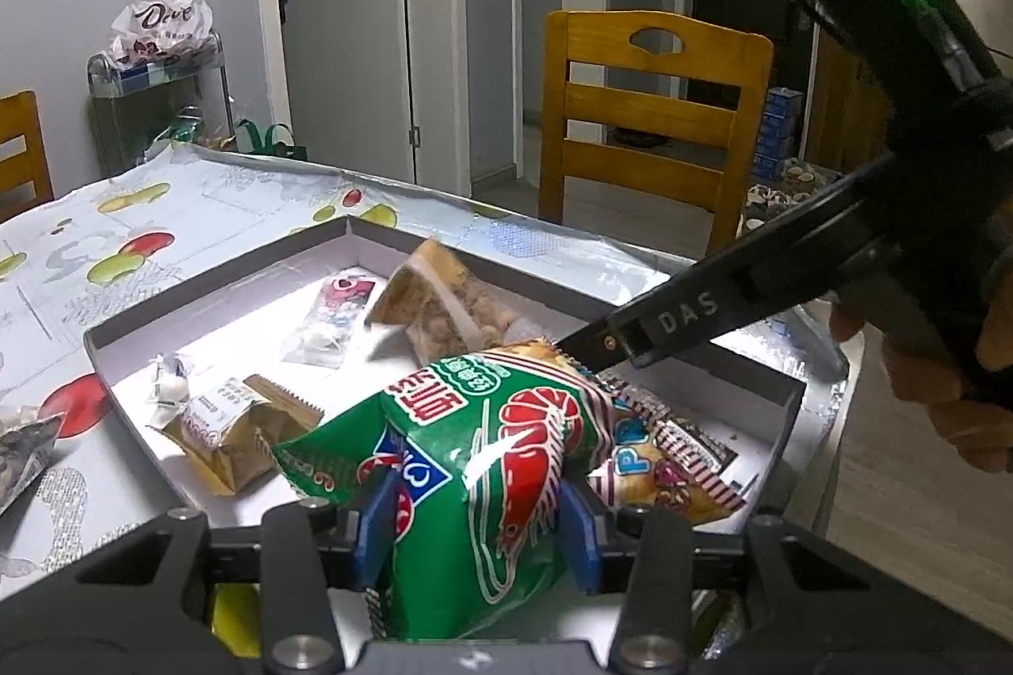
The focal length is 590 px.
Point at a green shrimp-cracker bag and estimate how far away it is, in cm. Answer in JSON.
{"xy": [502, 467], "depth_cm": 13.2}
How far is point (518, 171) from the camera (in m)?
2.823
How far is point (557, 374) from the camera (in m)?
0.166
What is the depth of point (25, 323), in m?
0.356
